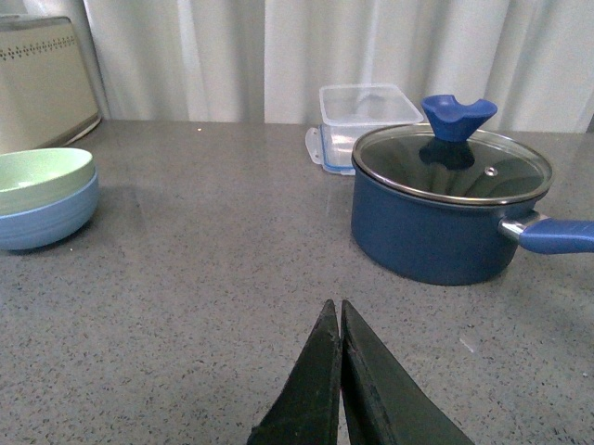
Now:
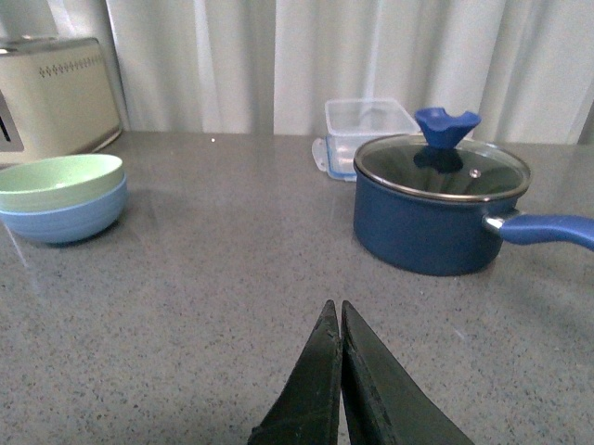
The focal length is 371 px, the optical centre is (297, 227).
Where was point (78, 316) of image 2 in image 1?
[36, 339]
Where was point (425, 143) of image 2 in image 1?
[431, 134]
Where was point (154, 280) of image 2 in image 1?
[127, 293]
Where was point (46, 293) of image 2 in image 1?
[2, 310]
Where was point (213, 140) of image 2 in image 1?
[199, 129]
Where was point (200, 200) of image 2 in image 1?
[183, 198]
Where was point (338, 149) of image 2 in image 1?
[334, 140]
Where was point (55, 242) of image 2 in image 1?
[17, 249]
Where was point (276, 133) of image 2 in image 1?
[267, 121]
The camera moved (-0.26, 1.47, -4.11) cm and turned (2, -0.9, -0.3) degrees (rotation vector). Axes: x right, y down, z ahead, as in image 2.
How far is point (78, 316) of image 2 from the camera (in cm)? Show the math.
Match in image 1: (36, 339)
Lens distortion: small
Without the rotation = (36, 339) rotated by (-2, 0.9, 0.3) degrees = (41, 351)
Shift in x = 41 - 78 = -37 px
Pixels from centre = 41 - 297 = -256 px
Depth = (focal length * move right - pixels from centre * move ahead) / shift = (371 * (-0.26) - (-256) * (-4.11)) / (-37) = (-96.46 - 1052.16) / (-37) = -1148.62 / (-37) = 31.0 cm
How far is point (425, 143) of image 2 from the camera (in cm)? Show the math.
Match in image 1: (431, 134)
Lens distortion: small
Without the rotation = (431, 134) rotated by (-2, 0.9, 0.3) degrees = (437, 148)
Shift in x = 437 - 425 = 12 px
Pixels from centre = 437 - 297 = 140 px
Depth = (focal length * move right - pixels from centre * move ahead) / shift = (371 * (-0.26) - 140 * (-4.11)) / 12 = (-96.46 - (-575.4)) / 12 = 478.94 / 12 = 39.9 cm
